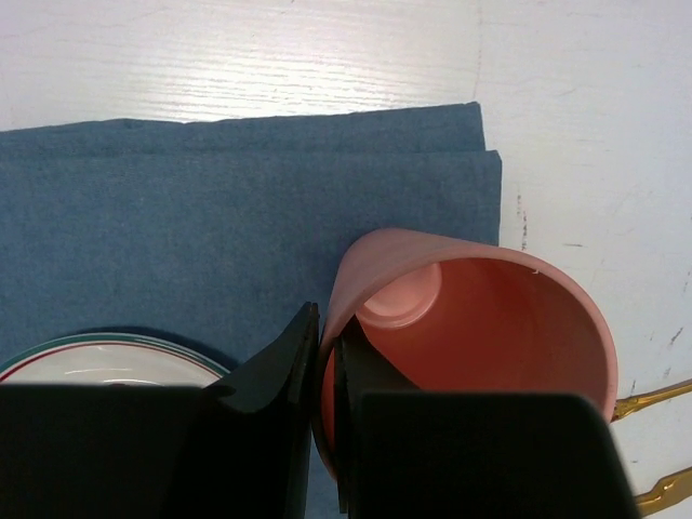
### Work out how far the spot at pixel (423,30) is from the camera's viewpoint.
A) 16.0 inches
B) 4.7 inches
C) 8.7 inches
C

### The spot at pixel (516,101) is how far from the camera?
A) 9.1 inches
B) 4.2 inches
A

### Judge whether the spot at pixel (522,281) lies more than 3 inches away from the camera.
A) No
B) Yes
B

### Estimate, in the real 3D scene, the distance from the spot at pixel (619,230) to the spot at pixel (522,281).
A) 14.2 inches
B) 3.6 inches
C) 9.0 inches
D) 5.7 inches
D

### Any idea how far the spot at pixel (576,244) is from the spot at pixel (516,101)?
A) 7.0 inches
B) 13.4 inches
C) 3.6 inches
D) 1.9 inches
C

